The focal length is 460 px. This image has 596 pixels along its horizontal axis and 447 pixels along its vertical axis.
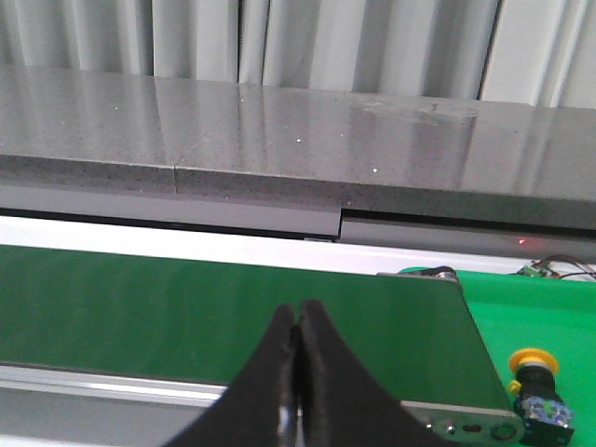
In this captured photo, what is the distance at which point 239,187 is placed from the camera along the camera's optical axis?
1.950 feet

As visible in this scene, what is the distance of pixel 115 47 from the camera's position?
117.0cm

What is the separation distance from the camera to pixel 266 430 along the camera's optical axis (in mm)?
63

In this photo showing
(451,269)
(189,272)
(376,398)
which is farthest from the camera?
(451,269)

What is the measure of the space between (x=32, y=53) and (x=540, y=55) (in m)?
1.241

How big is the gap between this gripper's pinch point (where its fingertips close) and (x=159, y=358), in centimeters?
24.2

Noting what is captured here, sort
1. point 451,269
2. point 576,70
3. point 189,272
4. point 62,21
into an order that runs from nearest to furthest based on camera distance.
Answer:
1. point 189,272
2. point 451,269
3. point 576,70
4. point 62,21

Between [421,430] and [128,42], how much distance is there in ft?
4.059

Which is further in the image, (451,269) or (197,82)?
(197,82)

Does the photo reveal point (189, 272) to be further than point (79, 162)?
No

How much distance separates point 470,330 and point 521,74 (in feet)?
3.017

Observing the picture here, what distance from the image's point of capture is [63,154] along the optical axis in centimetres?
60.4

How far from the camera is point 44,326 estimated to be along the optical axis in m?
0.348

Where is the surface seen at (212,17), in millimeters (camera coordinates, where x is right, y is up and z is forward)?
(-191, 454, 1071)

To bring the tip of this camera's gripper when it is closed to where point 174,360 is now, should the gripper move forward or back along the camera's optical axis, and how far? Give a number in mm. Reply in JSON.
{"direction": "forward", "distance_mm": 207}

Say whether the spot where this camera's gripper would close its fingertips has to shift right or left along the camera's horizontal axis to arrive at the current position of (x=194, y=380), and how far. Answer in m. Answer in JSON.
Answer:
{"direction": "left", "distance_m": 0.071}

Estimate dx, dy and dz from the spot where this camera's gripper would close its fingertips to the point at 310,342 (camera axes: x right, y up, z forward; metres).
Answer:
(0.000, 0.006, -0.026)

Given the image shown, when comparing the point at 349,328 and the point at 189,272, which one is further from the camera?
the point at 189,272

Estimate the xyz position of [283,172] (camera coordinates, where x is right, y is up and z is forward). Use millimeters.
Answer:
(-15, 52, 595)

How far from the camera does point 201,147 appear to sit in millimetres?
666

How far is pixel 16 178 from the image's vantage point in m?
0.612

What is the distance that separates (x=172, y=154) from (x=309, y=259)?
239 mm

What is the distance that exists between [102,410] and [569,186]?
60.2 cm

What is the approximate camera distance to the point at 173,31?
3.660ft

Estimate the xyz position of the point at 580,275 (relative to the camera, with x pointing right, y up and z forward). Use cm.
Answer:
(35.7, -7.8, 57.9)

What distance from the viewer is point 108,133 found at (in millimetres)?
691

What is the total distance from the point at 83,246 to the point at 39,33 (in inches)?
33.76
